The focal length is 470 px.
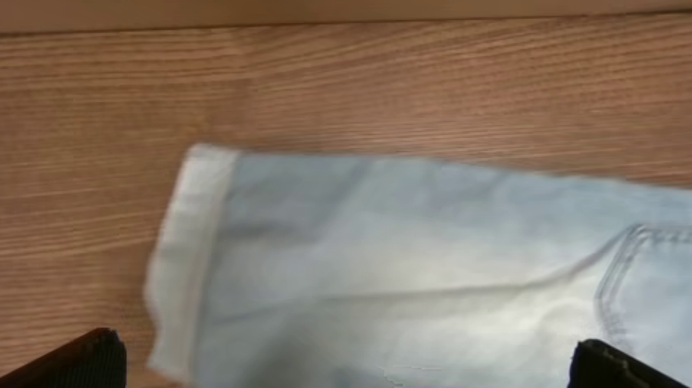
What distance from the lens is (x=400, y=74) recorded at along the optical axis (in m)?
0.37

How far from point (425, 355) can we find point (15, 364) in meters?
0.29

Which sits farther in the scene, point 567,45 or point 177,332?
point 567,45

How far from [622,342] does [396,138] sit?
22.9cm

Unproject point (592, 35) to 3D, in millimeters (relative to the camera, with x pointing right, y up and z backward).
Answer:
(206, 133, -385)

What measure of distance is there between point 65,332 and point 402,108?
29.8 cm

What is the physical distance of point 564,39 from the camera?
383 millimetres

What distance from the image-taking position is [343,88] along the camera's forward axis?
1.212 ft

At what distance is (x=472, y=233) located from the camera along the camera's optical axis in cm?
35.5

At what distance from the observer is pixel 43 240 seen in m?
0.34

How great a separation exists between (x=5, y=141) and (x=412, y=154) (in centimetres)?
31.0

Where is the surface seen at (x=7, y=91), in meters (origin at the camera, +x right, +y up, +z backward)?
(-0.261, 0.079, -0.359)

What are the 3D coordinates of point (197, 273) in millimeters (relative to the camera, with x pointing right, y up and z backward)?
(-108, -58, -343)

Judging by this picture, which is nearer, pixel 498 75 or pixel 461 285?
pixel 461 285

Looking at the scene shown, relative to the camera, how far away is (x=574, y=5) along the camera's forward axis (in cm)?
36.7

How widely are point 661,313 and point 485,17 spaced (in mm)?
269

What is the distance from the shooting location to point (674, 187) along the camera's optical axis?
0.37 m

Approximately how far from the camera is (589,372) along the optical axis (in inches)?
3.50

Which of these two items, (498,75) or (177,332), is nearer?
(177,332)

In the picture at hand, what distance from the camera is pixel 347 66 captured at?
0.37m

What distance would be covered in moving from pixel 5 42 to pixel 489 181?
39.5 centimetres
